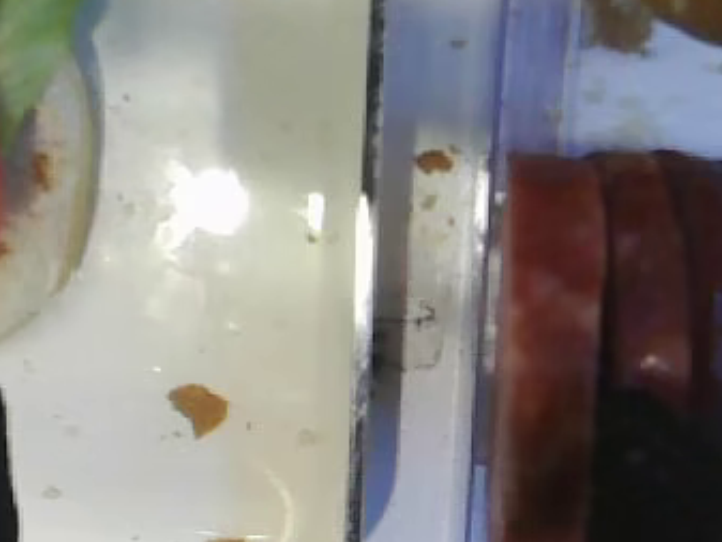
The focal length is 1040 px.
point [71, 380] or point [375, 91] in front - Point [375, 91].
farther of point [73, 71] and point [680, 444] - Point [73, 71].
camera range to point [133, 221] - 198 mm.
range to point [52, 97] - 177 mm.
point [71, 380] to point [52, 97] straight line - 62 mm.
